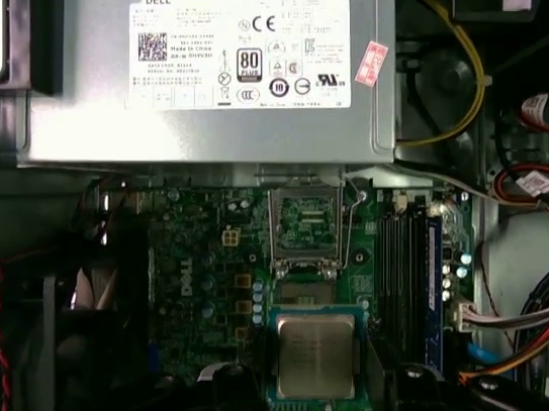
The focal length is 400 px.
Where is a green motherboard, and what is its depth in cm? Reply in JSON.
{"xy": [203, 272], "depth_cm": 28.1}
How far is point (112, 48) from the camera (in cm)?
13.9
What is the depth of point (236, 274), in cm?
28.0
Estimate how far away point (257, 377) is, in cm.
10.8
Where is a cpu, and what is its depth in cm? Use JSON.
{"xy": [315, 353], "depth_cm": 15.1}
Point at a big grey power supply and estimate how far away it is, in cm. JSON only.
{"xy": [213, 59], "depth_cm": 14.0}
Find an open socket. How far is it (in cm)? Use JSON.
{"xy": [305, 221], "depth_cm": 28.2}
